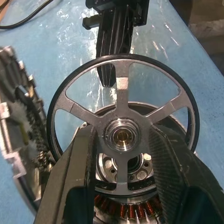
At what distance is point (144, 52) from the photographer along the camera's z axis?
0.250 metres

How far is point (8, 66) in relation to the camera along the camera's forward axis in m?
0.090

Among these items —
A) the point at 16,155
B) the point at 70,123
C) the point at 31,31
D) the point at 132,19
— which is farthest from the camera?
the point at 31,31

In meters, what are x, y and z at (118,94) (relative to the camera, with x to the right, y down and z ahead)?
(0.003, -0.009, 0.098)

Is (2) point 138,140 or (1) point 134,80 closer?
(2) point 138,140

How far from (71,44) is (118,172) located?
244mm

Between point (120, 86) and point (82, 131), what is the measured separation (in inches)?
1.34

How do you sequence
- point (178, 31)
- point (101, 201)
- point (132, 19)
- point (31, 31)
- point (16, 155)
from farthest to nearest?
point (31, 31) > point (178, 31) > point (132, 19) > point (101, 201) > point (16, 155)

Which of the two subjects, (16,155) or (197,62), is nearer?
(16,155)

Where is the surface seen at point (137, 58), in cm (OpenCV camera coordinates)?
(1.4, -2.9, 10.2)

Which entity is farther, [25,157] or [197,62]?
[197,62]

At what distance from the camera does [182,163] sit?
0.220 ft

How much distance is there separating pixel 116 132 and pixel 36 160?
0.139 feet

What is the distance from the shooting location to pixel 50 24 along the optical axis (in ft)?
1.163

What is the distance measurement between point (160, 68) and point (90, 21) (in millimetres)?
127

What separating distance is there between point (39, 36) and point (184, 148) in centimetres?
34.0

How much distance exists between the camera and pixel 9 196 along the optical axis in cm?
15.9

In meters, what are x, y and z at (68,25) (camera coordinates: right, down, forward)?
(-0.080, -0.161, 0.336)

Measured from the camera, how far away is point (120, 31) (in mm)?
160

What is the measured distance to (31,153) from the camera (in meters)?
0.081

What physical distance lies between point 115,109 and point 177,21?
24.8 centimetres

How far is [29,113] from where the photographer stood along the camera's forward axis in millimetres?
97

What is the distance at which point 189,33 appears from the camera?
260 mm
